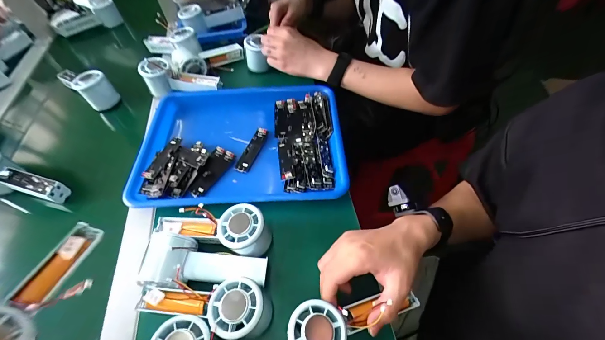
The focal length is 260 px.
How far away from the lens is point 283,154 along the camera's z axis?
0.442 m

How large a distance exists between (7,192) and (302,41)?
0.556 metres

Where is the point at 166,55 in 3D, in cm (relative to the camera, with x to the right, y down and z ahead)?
(-32.6, -27.5, 63.3)

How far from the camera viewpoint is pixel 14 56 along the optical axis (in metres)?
0.641

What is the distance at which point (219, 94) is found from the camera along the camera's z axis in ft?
1.690

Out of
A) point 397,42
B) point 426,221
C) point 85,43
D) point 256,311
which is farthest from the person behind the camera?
point 85,43

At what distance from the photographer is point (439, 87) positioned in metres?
0.464

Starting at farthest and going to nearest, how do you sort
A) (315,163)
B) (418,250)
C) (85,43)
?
(85,43) > (315,163) > (418,250)

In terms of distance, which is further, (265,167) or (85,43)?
(85,43)

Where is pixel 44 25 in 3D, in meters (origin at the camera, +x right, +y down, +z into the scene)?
(-0.681, -0.380, 0.697)

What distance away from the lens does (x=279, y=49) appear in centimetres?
49.4

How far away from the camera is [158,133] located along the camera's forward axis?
18.73 inches

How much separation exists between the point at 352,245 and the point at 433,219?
0.118m

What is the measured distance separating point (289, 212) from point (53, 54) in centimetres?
87.1

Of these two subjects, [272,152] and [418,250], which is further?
[272,152]

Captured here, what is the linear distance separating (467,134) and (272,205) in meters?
0.543

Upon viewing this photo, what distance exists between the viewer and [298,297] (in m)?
0.335

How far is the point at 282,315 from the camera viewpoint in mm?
320

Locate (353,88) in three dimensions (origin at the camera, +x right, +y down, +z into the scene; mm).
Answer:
(97, -155, 506)

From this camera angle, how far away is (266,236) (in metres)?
0.370

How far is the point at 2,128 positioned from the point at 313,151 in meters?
0.680

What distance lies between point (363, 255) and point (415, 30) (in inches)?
14.01

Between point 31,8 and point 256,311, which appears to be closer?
point 256,311
